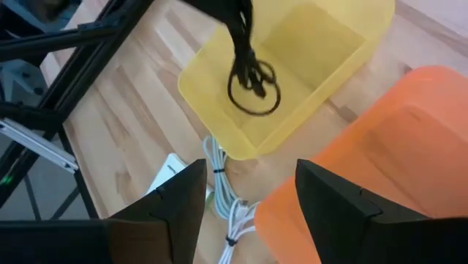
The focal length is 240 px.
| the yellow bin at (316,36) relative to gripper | right 0.09 m, up 0.06 m, forward 0.20 m |
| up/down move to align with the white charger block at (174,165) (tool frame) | down 0.10 m |
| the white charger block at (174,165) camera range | 0.33 m |
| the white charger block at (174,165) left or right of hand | left |
